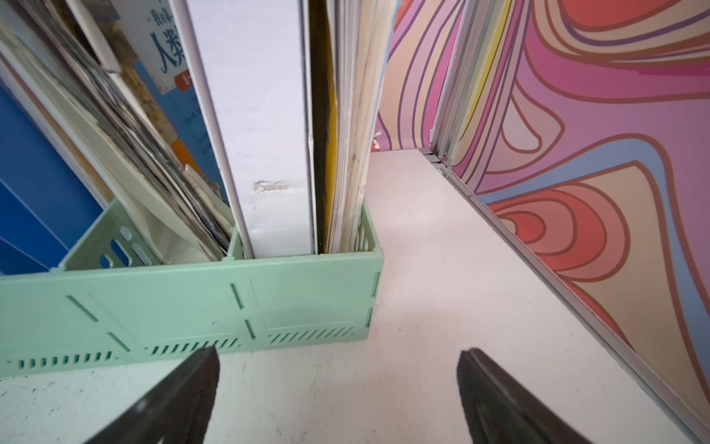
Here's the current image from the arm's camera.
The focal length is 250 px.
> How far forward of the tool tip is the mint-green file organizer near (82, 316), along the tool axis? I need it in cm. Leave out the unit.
3.9
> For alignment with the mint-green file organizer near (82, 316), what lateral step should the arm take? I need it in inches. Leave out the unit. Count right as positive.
-5.8
